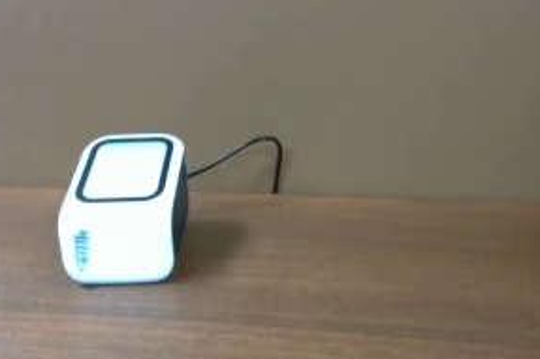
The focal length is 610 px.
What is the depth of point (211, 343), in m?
0.420
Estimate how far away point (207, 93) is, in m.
0.611
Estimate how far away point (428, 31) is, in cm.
55.9
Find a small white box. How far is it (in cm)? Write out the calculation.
Pixel: (123, 213)
Edge pixels: (61, 209), (187, 209)
Span in pixels = 187 - 61 = 126 px
True span ~ 9.7 cm
Depth = focal length * true span / span in pixels = 610 * 9.7 / 126 = 47.0 cm
